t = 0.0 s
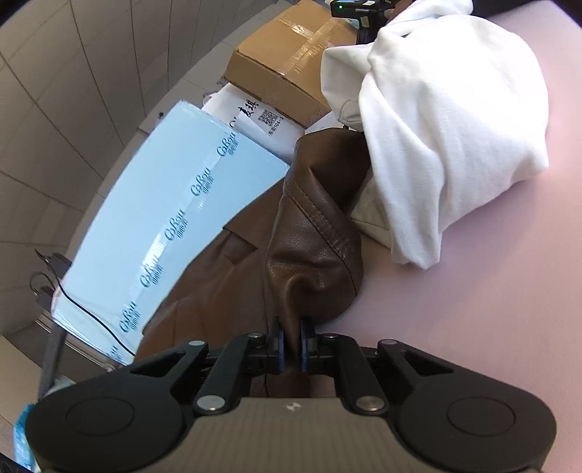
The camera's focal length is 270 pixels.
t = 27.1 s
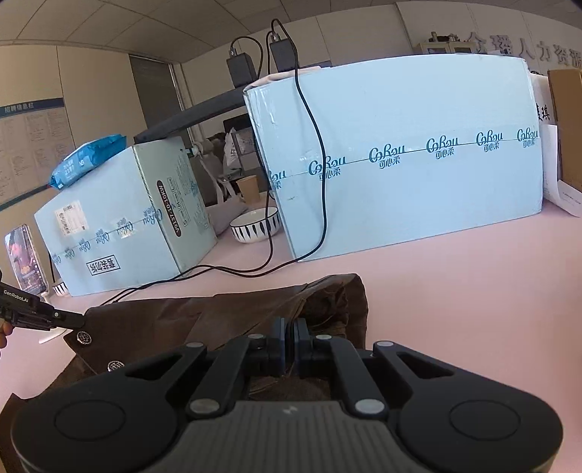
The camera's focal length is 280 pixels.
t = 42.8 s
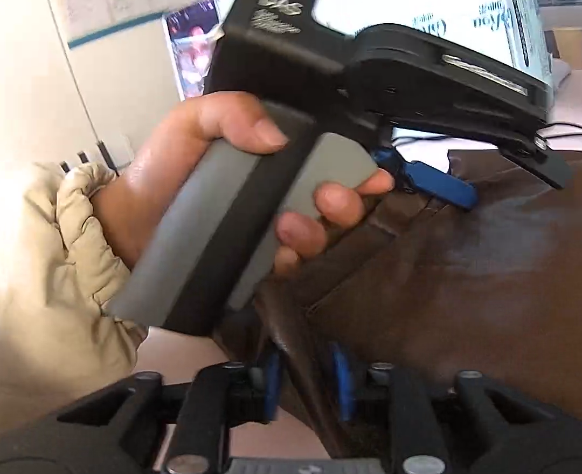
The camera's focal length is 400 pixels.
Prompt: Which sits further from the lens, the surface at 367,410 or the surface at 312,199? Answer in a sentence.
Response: Of the surface at 312,199 and the surface at 367,410, the one farther from the camera is the surface at 312,199.

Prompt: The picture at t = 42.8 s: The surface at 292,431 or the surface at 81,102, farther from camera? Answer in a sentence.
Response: Between the surface at 292,431 and the surface at 81,102, the greater distance from the camera belongs to the surface at 81,102.

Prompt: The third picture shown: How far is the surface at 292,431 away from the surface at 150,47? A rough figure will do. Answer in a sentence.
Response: The surface at 292,431 and the surface at 150,47 are 1930 mm apart.

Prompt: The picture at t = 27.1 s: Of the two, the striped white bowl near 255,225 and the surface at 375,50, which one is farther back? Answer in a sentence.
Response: Ranking the striped white bowl near 255,225 and the surface at 375,50 by depth, the farther comes out as the surface at 375,50.

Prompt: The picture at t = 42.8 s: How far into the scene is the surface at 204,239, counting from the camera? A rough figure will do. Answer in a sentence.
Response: The surface at 204,239 appears at a camera distance of 162 mm.

